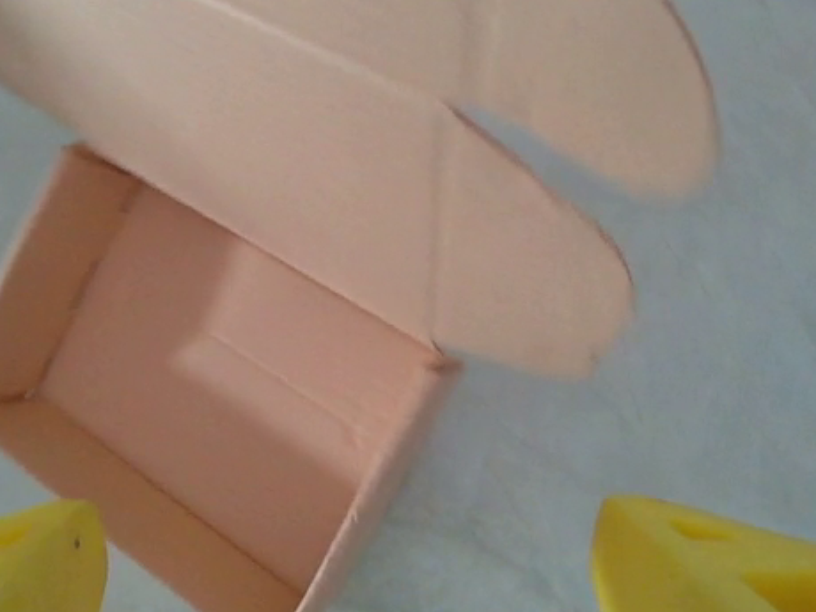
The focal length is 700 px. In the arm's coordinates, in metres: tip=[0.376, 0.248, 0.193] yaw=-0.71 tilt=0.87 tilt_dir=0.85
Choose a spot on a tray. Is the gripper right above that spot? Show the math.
Tray: pixel (203, 398)
Where the gripper would land: (343, 560)
Gap right in the picture ≈ -0.054 m
Gap up in the picture ≈ 0.059 m
Picture right, in the arm's axes = (cos(yaw), sin(yaw)) = (cos(-0.71), sin(-0.71)) = (0.758, -0.652)
Picture up, in the arm's axes = (-sin(yaw), cos(yaw)) = (0.652, 0.758)
Move = gap right × picture right + gap up × picture up = -0.054 × (0.758, -0.652) + 0.059 × (0.652, 0.758) = (-0.002, 0.080) m
New position = tip + move = (0.376, 0.248) + (-0.002, 0.080) = (0.374, 0.328) m
Distance to move = √((-0.002)² + 0.080²) = 0.080 m
Lined up (within 0.02 m)? 0.080 ≥ 0.02, so no
